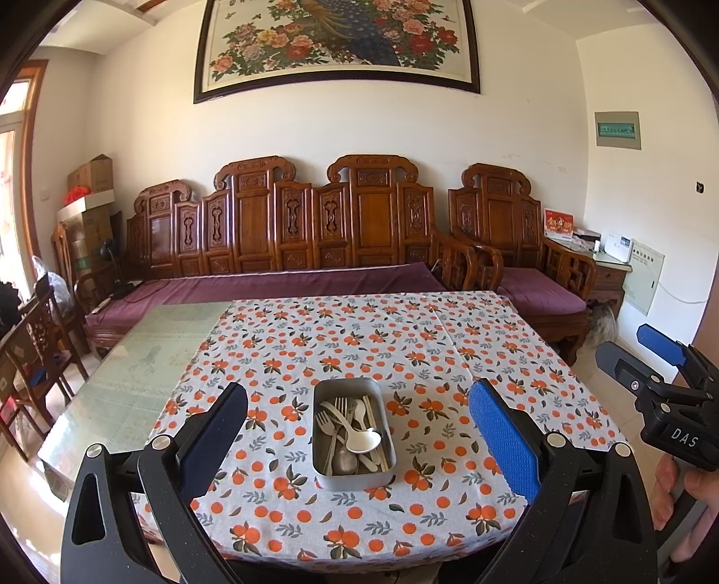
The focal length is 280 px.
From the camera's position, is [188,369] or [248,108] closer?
[188,369]

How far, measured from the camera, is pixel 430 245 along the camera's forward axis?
1554mm

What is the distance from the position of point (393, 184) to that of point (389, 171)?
81 millimetres

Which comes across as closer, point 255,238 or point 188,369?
point 188,369

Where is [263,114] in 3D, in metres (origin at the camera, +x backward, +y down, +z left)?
(-1.288, -1.139, 0.571)

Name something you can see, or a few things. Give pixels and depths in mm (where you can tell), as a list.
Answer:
- glass-topped table (135, 373)
- carved wooden sofa (315, 252): 1544 mm
- wooden chair (32, 351)
- armchair (530, 270): 1516 mm
- white spoon (362, 441): 407 mm
- orange-patterned tablecloth (405, 351): 678 mm

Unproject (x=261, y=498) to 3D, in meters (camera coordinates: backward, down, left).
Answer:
(-0.331, 0.297, 0.151)

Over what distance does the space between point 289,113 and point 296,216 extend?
0.648 metres

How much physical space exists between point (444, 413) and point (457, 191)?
1414 mm

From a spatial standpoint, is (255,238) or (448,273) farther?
(255,238)

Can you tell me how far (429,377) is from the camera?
59.0cm

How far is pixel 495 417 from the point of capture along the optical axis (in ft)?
0.294

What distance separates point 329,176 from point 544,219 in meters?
1.456

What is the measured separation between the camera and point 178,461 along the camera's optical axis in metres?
0.060

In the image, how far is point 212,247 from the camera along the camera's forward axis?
4.946 ft

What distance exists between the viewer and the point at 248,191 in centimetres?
144.0

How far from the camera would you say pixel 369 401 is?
0.522 meters

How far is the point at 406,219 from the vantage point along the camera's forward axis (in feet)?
5.003
